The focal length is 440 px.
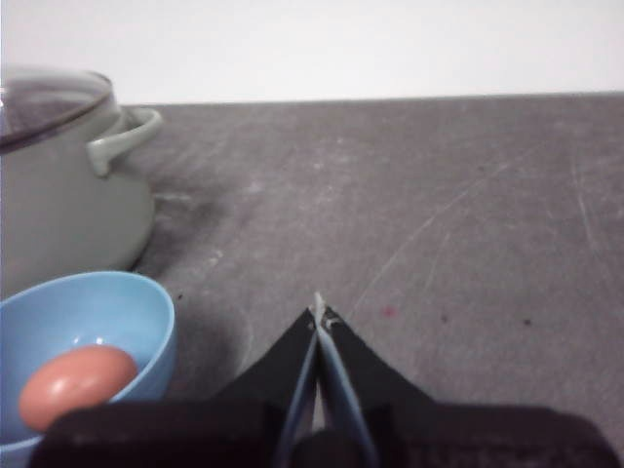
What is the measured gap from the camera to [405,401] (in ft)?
0.26

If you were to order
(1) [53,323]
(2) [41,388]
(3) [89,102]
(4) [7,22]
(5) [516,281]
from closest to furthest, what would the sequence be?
(2) [41,388] → (1) [53,323] → (3) [89,102] → (5) [516,281] → (4) [7,22]

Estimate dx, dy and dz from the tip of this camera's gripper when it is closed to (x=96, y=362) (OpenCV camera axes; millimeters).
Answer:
(-121, 44, 106)

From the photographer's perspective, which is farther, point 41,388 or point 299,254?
point 299,254

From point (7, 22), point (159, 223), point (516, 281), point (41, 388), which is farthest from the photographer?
point (7, 22)

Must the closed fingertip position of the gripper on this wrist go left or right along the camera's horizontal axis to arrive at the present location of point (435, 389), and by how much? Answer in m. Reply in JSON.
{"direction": "right", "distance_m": 0.066}

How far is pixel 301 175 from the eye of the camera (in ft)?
1.67

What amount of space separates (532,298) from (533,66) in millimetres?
514

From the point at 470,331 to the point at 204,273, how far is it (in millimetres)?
211

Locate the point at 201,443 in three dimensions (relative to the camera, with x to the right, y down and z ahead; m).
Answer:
(-0.014, 0.025, 0.052)

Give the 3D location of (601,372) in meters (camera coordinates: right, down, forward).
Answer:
(0.162, 0.081, 0.254)

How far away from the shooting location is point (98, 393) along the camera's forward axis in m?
0.23

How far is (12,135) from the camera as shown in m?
0.25

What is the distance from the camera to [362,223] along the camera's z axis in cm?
41.0

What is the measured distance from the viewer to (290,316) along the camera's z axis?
31.3 cm

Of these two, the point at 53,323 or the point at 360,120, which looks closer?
the point at 53,323

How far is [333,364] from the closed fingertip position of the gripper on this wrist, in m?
0.04

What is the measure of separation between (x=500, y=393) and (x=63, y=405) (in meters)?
0.23

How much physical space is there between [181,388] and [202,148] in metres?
0.40

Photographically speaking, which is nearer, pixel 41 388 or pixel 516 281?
pixel 41 388

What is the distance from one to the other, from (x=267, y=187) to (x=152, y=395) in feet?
0.99

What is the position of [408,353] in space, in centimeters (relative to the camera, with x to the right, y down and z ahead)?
(5.5, 7.6, 27.6)

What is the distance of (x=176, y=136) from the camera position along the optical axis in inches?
25.60

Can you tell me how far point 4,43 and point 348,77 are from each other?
61.7 centimetres

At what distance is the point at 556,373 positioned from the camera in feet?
0.84

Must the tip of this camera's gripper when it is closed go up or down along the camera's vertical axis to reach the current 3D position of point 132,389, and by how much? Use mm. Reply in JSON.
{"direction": "down", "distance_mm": 45}

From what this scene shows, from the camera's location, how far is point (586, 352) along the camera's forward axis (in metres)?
0.27
